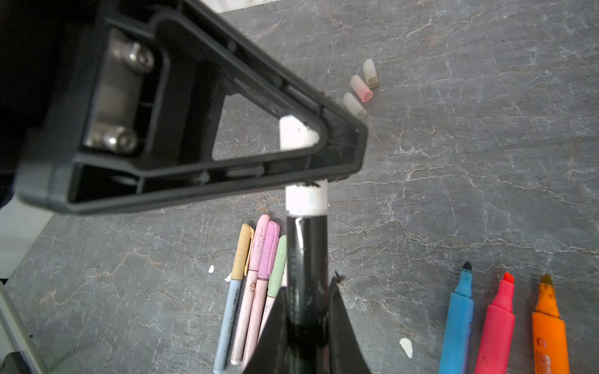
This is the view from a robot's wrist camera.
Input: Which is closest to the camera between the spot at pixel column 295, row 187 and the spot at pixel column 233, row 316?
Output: the spot at pixel column 295, row 187
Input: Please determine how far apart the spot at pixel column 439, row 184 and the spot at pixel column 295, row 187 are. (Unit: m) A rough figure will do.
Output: 0.19 m
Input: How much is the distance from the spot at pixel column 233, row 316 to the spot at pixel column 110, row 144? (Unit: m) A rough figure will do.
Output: 0.22 m
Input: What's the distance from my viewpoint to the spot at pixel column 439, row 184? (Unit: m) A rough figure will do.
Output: 0.21 m
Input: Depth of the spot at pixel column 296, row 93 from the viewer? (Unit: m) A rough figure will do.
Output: 0.07 m
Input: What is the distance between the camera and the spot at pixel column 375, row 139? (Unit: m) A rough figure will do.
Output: 0.25 m
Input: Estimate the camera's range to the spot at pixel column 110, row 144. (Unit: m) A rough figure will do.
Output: 0.05 m
